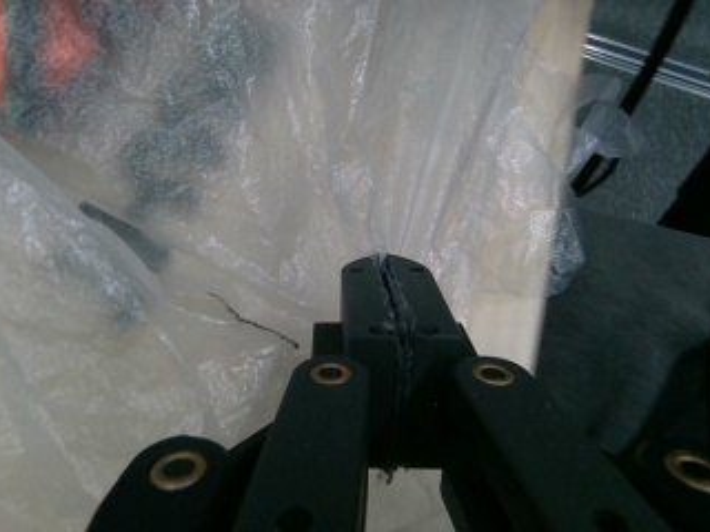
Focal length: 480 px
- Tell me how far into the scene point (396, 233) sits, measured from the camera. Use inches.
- 5.9 in.
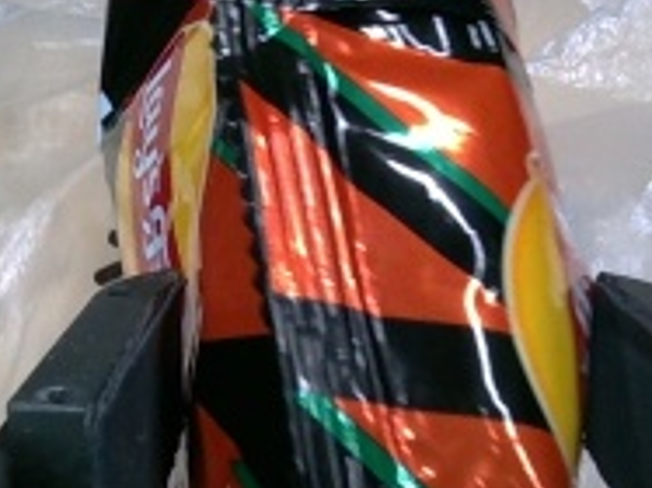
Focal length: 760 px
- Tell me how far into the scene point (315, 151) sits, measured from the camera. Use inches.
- 3.3 in.
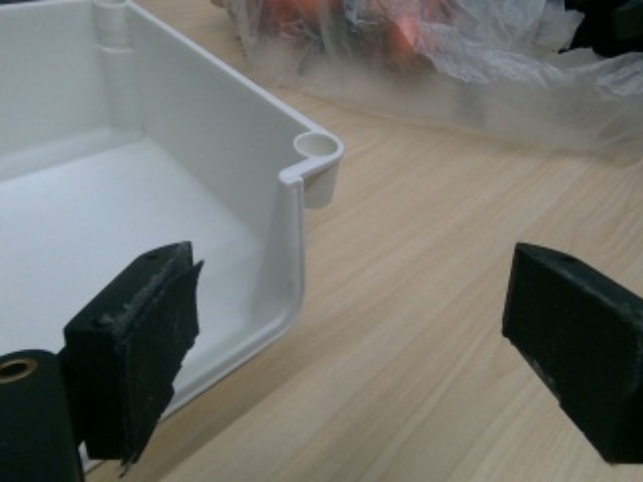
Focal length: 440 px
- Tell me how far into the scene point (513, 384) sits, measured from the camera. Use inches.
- 7.8 in.
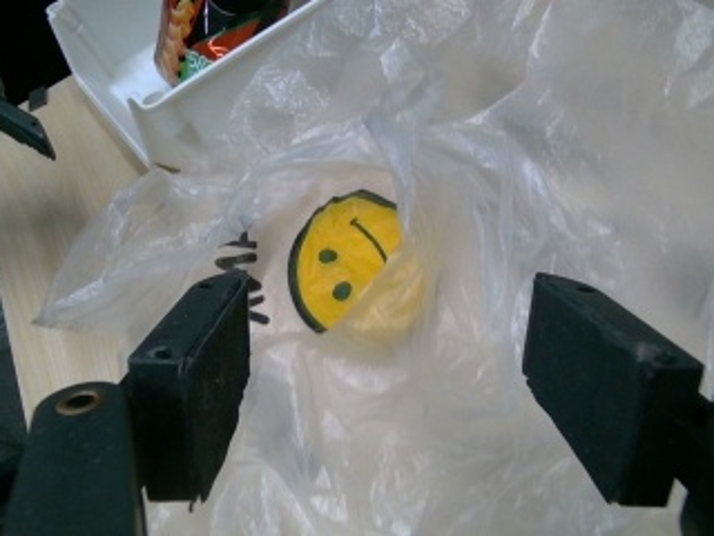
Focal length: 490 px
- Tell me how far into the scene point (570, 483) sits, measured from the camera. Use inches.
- 7.7 in.
